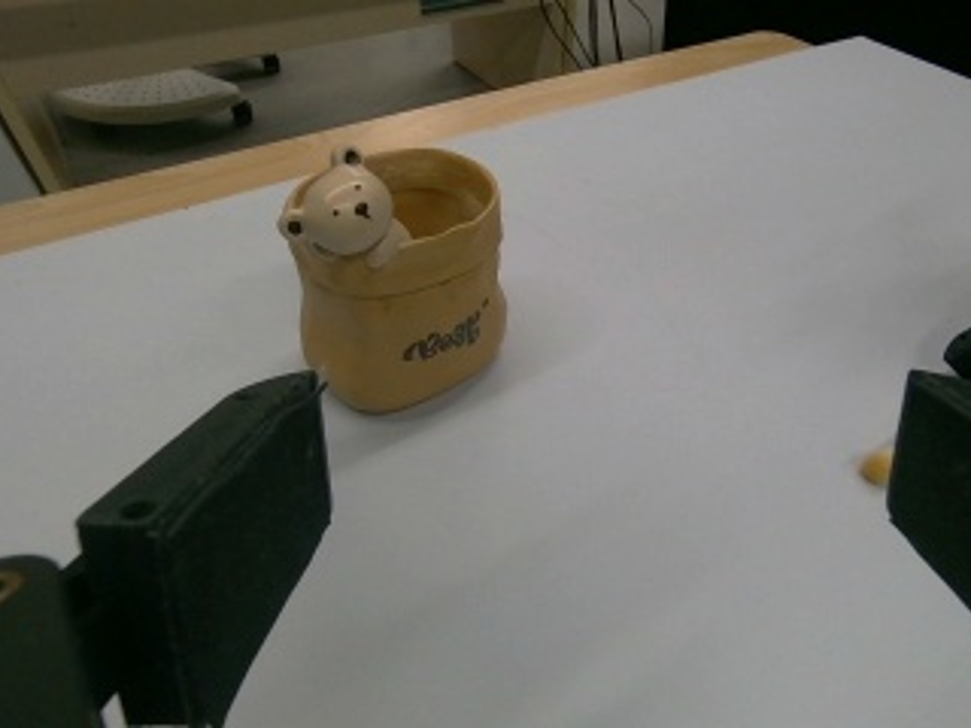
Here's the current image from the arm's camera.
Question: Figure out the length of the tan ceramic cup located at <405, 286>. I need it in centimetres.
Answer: 10.3 cm

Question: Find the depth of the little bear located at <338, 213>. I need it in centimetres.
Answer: 19.7 cm

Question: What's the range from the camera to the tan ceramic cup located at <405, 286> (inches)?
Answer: 8.9 in

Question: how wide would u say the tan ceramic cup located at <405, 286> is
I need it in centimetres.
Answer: 7.1 cm

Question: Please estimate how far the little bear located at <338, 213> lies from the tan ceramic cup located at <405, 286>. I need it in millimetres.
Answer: 37 mm

